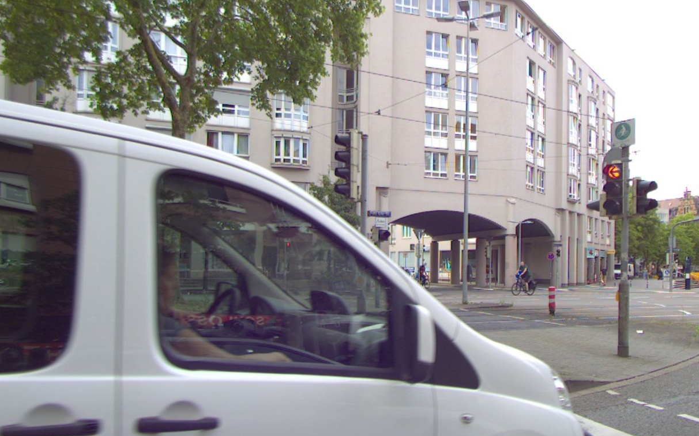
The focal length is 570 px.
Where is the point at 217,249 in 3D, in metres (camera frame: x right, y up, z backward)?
(-0.77, -0.18, -3.33)

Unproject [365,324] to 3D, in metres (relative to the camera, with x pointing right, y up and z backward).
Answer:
(0.07, -0.45, -2.45)

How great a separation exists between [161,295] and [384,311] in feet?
2.54

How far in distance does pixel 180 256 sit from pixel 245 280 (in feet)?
6.25

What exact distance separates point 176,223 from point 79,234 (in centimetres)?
26

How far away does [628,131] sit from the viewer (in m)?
9.20

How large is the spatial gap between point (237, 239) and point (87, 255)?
1.79 metres

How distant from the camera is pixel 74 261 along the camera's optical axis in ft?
4.81

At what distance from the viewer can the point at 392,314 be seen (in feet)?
6.34

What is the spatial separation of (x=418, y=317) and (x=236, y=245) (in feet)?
5.73

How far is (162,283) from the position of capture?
64.6 inches

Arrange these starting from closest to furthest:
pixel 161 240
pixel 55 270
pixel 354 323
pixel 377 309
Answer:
pixel 55 270 < pixel 161 240 < pixel 377 309 < pixel 354 323

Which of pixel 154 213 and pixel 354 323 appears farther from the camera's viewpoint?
pixel 354 323

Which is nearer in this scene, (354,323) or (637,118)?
(354,323)

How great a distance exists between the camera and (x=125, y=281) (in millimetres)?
1595

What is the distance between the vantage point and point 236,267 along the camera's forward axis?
11.3ft

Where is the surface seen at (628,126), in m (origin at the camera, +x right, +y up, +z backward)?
(4.54, 1.41, -9.26)

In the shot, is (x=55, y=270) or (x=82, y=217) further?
(x=82, y=217)

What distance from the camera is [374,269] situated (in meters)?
2.05

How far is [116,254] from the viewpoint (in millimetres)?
1605

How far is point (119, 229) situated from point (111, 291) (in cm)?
17

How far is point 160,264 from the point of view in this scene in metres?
1.60

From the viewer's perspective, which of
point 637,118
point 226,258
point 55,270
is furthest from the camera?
point 637,118
